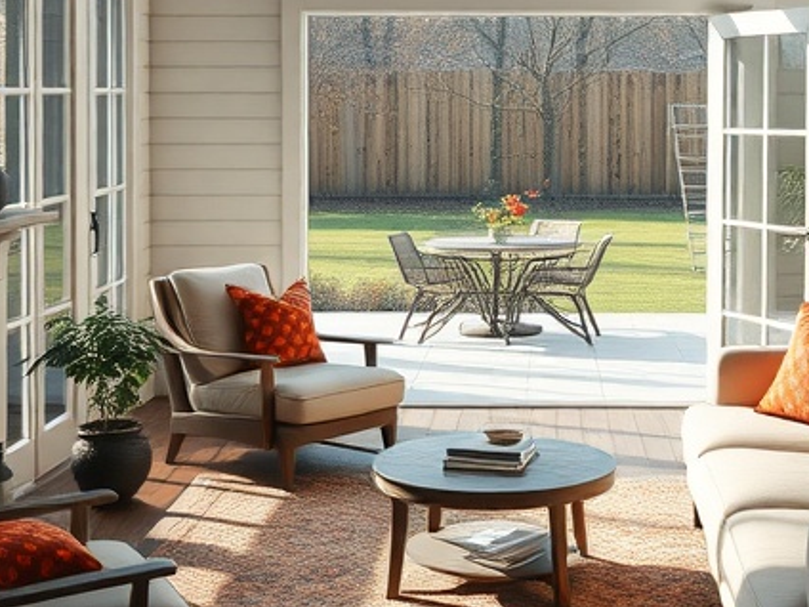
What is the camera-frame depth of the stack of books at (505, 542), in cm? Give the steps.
Edge pixels: (450, 541), (548, 541)
Physical span parallel to the image plane: about 30.5 cm
Span in pixels = 548 - 450 = 98 px
Focal length: about 1550 px
Distance from the camera = focal length * physical span / span in pixels = 1550 * 30.5 / 98 = 482.4 cm
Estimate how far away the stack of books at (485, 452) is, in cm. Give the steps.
Edge pixels: (444, 455), (537, 455)
Physical span parallel to the image plane: about 29.2 cm
Span in pixels = 537 - 444 = 93 px
Distance from the camera = focal length * physical span / span in pixels = 1550 * 29.2 / 93 = 486.7 cm
